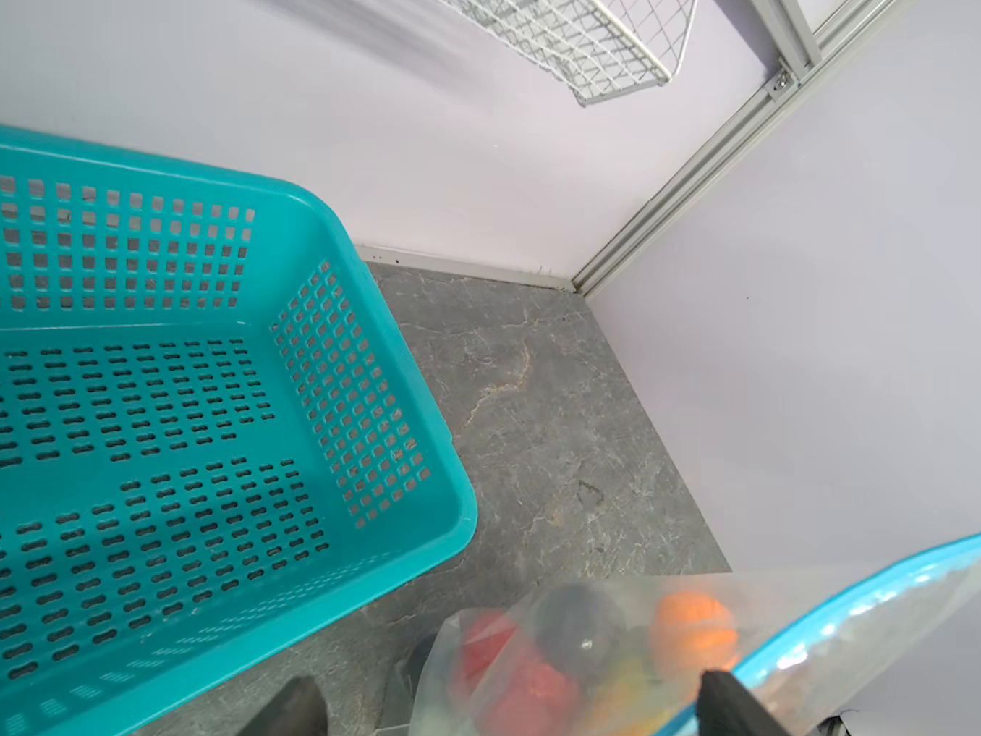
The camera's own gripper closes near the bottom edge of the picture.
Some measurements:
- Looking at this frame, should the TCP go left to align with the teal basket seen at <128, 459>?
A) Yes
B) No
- A
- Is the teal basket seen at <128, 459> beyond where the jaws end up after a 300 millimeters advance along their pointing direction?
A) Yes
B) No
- B
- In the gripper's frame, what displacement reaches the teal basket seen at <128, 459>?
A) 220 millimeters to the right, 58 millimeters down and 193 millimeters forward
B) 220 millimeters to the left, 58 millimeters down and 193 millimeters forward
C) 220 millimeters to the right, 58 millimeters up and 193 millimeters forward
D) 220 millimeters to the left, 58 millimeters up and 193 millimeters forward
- B
